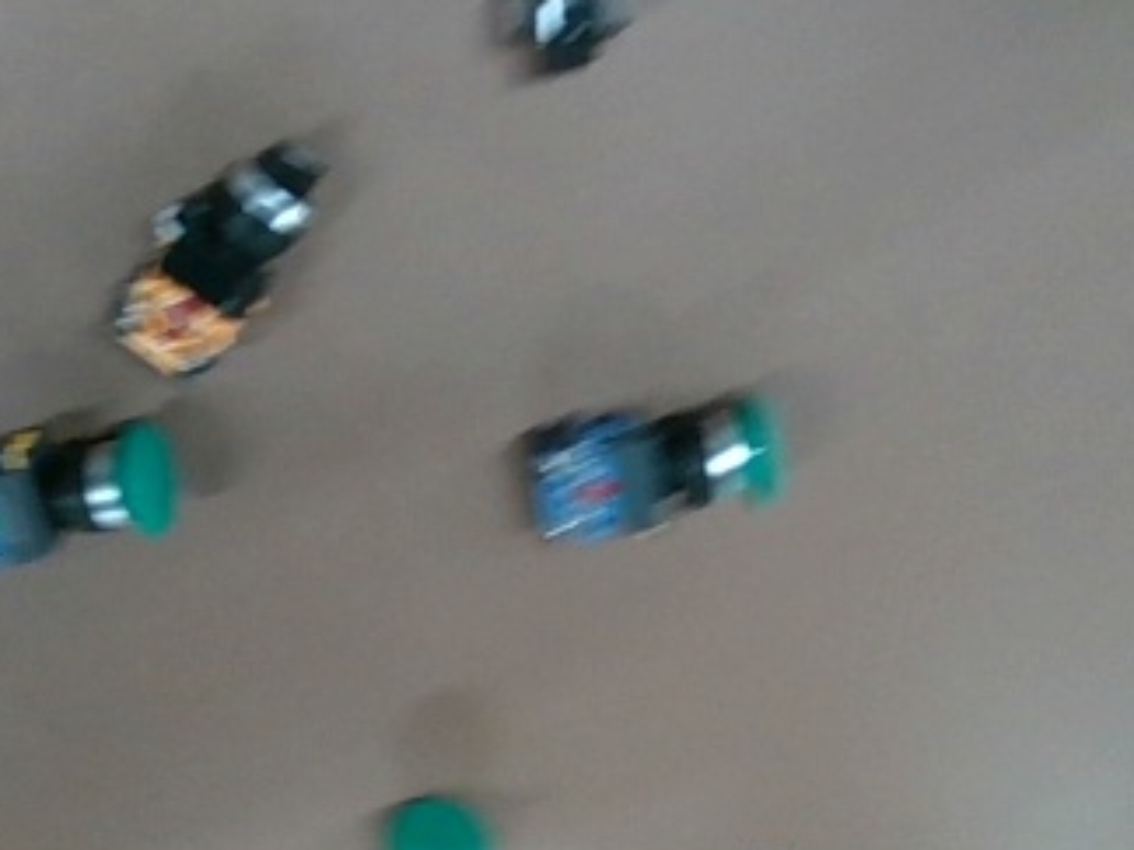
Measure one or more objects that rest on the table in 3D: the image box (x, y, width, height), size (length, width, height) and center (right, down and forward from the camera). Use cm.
- small toy figure: [522, 395, 262, 147]; [8.1, 3.8, 3.0]; [2.7, 1.1, 45.7] cm

